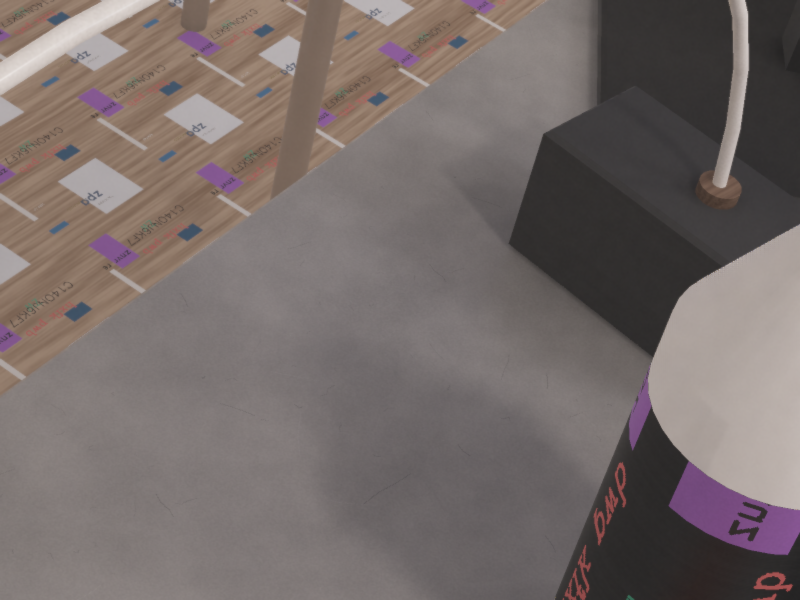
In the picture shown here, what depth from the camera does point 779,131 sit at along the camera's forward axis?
77.9 centimetres

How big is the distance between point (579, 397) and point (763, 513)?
0.185 meters

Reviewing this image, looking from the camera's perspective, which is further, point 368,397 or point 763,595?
point 368,397

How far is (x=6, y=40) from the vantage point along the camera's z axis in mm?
1908

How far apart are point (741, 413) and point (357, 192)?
281 mm

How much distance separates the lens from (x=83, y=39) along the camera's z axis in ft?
1.155

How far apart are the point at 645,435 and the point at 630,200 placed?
6.91 inches

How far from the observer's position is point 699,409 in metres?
0.467

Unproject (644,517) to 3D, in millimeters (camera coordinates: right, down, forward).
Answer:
(65, 58, 498)

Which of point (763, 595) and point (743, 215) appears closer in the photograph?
point (763, 595)

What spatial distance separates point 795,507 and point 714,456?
0.080ft

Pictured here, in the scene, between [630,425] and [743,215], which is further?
[743,215]

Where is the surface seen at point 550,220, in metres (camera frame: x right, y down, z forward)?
(0.055, -0.029, 0.684)

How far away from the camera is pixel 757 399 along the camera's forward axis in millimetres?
458

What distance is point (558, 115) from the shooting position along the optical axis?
2.540ft

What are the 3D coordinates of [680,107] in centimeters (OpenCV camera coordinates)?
(11.7, -8.0, 77.8)

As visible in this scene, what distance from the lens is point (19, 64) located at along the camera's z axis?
343 mm

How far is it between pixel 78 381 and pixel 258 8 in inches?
57.56

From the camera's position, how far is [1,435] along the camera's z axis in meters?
0.592

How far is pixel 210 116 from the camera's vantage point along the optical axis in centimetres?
188.3

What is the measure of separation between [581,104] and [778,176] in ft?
0.288
